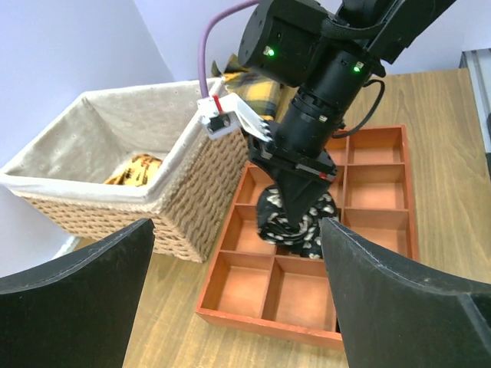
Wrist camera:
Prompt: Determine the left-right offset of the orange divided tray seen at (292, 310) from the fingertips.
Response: right: 66 mm

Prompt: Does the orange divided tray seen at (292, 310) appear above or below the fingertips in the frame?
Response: below

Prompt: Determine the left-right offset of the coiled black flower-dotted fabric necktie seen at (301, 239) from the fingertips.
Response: right: 76 mm

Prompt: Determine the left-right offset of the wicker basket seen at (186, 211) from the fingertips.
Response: left: 82 mm

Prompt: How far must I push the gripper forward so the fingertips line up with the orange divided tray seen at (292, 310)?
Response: approximately 48 mm

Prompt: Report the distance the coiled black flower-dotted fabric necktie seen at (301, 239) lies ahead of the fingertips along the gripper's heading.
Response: approximately 119 mm

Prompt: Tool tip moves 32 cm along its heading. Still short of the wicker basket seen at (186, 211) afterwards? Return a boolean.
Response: false

